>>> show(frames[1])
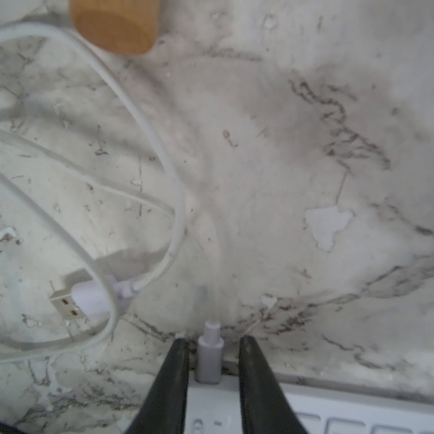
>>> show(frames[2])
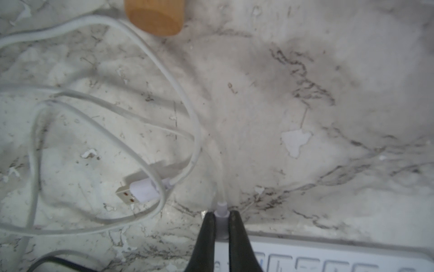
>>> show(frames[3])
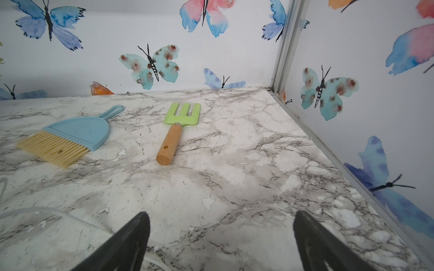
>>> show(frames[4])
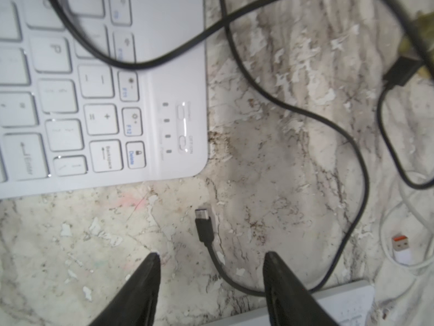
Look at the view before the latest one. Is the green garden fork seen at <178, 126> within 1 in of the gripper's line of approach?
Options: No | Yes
No
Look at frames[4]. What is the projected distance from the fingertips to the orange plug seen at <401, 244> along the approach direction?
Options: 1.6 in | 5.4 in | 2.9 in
2.9 in
